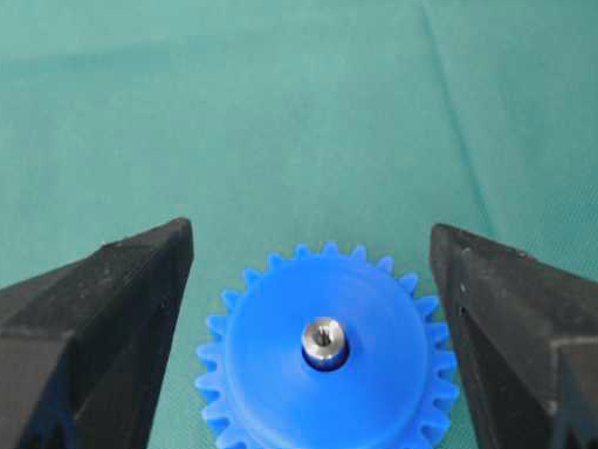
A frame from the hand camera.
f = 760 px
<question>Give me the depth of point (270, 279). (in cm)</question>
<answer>~22.7 centimeters</answer>
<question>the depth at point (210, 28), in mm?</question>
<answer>~324 millimeters</answer>
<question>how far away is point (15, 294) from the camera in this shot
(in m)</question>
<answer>~0.103 meters</answer>
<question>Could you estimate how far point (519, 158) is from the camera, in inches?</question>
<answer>~11.4 inches</answer>
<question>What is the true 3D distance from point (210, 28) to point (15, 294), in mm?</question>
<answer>~240 millimeters</answer>
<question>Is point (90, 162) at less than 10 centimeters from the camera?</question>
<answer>No</answer>
